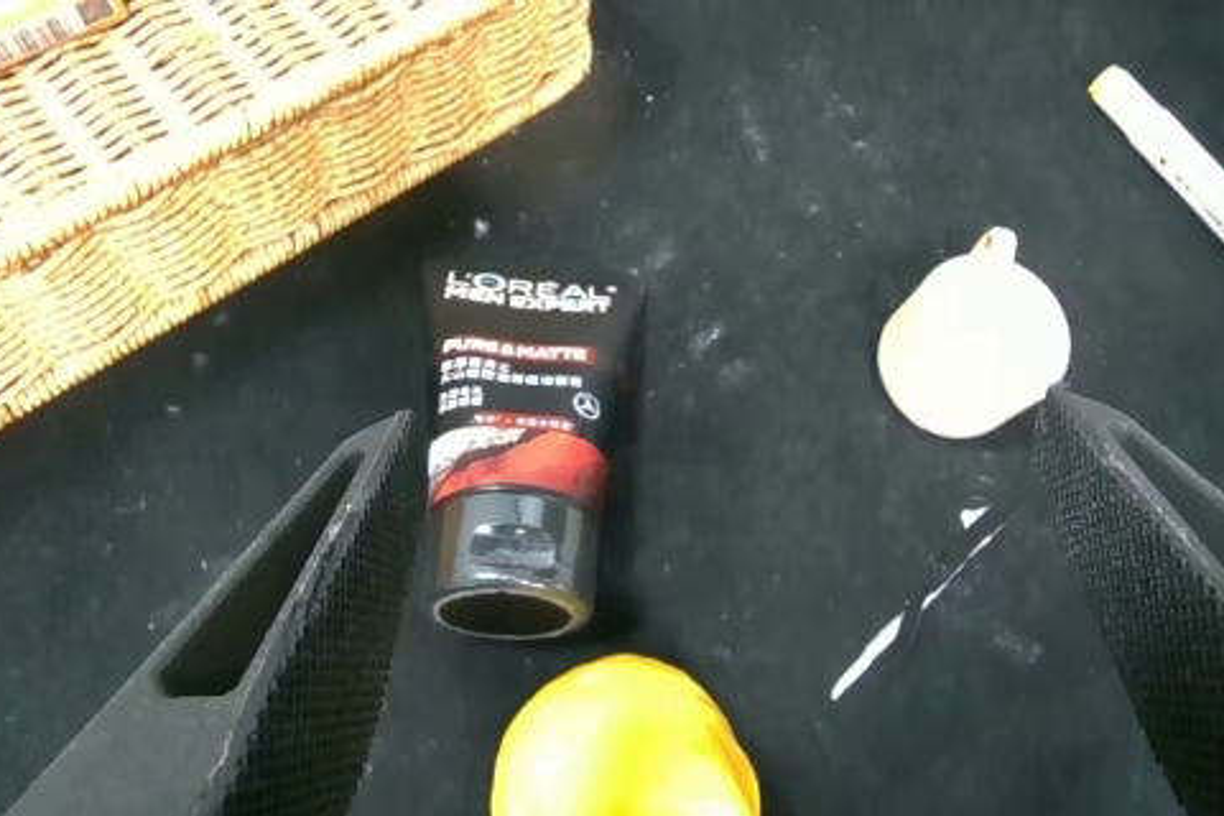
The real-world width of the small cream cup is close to 6.4 centimetres.
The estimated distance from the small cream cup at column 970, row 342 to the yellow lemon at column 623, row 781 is 18.0 centimetres.
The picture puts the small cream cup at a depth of 27.4 centimetres.
